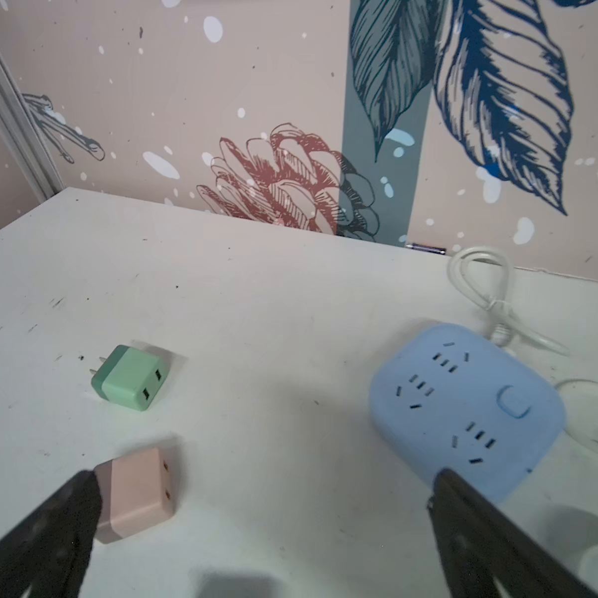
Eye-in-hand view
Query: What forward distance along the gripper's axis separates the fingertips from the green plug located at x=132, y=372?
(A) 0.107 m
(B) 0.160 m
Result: (B) 0.160 m
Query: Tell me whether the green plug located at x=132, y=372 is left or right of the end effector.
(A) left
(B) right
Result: (A) left
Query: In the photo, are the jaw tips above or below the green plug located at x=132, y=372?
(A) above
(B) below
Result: (B) below
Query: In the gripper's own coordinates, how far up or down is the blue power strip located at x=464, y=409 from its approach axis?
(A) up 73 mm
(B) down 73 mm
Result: (B) down 73 mm
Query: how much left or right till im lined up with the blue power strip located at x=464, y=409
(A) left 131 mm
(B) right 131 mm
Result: (B) right 131 mm
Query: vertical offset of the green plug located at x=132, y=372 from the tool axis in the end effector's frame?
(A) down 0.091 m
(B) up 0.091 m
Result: (A) down 0.091 m
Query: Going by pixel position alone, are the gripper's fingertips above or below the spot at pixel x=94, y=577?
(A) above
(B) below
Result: (A) above
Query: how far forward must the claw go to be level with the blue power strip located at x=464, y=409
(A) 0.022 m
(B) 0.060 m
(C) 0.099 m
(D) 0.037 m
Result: (C) 0.099 m
